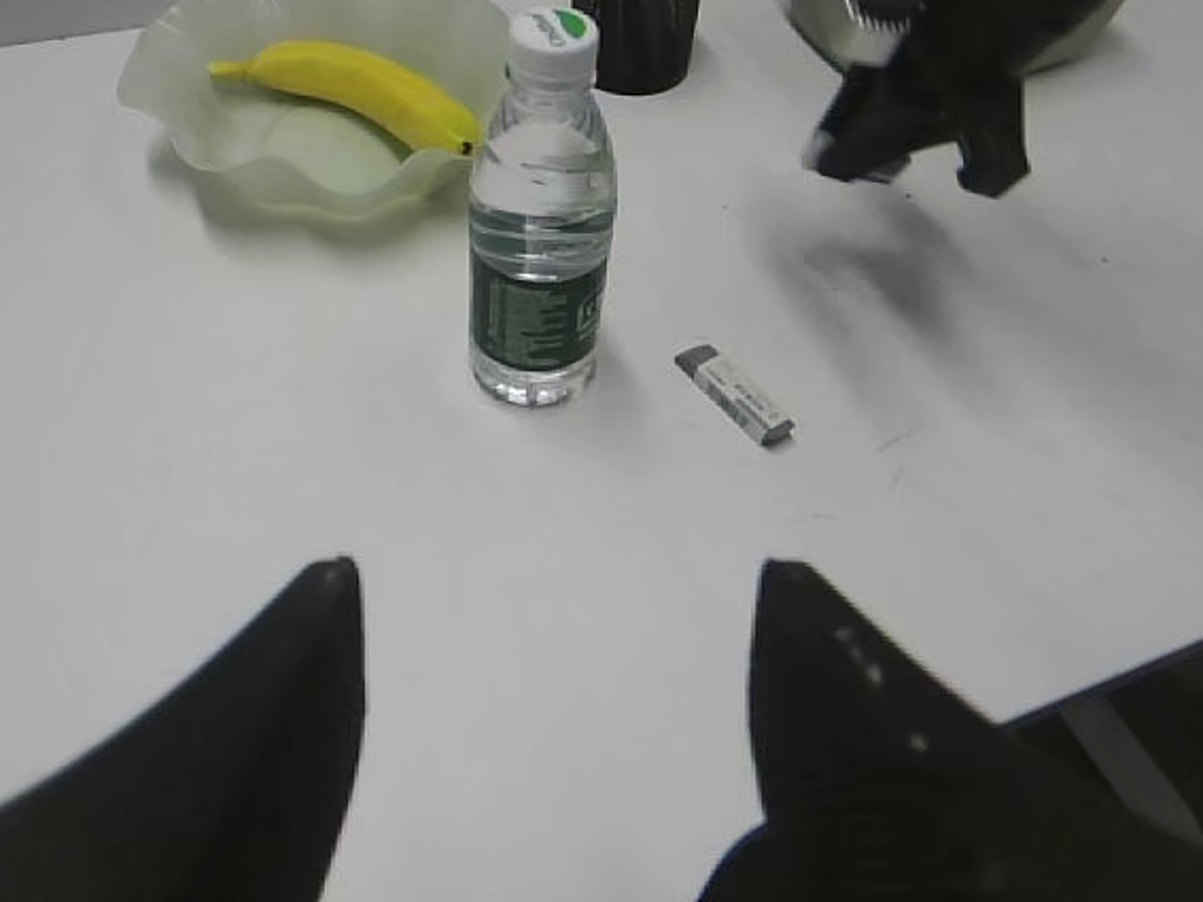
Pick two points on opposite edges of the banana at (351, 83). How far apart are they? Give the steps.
Real size ~ 3.5 cm
Endpoints: (342, 109), (364, 50)
Size in pixels = sqrt((364 - 342)**2 + (109 - 50)**2) = 63 px
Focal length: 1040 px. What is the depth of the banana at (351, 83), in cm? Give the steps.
Depth = focal length * real size / size in pixels = 1040 * 3.5 / 63 = 57.8 cm
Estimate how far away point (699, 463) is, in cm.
45.2
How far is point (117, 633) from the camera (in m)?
0.383
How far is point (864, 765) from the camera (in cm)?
8.4
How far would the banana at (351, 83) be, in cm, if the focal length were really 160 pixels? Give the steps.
Depth = focal length * real size / size in pixels = 160 * 3.5 / 63 = 8.9 cm
